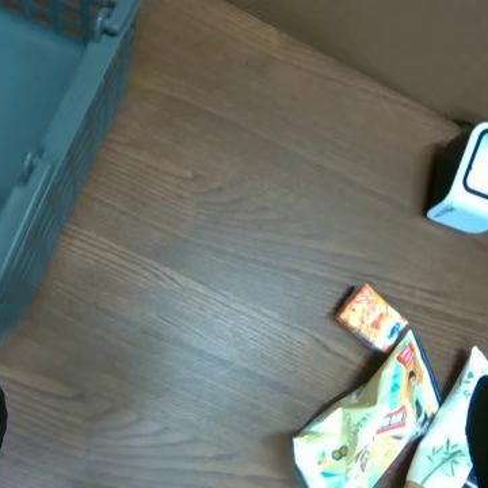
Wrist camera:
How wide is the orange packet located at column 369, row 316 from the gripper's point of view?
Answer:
0.052 meters.
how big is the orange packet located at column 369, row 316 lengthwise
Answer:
0.075 meters.
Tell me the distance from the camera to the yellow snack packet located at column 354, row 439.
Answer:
0.476 meters.
